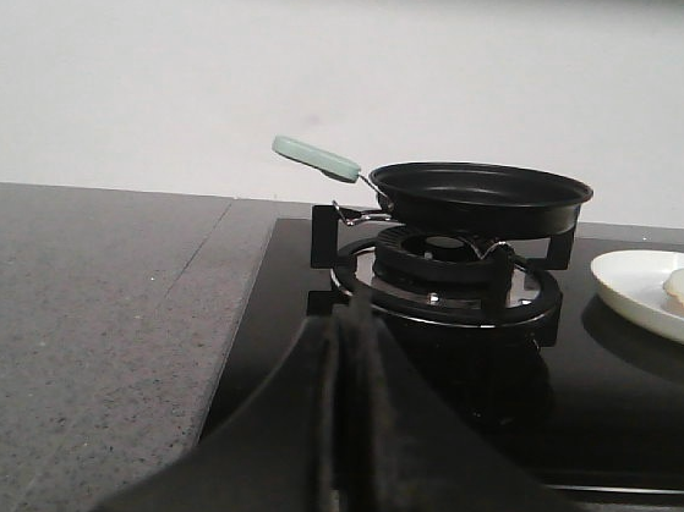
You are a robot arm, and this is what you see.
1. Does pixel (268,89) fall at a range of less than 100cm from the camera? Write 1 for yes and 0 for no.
1
